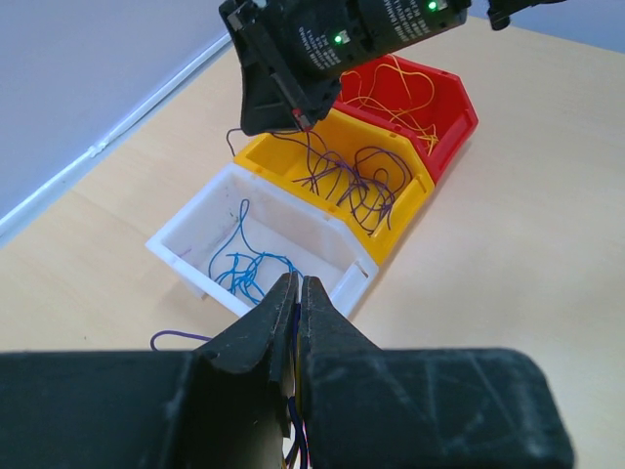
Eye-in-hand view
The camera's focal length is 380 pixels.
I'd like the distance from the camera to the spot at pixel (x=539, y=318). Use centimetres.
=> about 36.7 centimetres
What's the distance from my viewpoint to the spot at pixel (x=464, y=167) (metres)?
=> about 0.467 metres
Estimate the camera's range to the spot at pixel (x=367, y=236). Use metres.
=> about 0.360 metres
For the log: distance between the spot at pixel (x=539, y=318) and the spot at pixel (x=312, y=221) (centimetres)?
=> about 23.9 centimetres
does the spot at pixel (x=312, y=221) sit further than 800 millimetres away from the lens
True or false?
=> false
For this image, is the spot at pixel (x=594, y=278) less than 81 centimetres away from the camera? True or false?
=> true
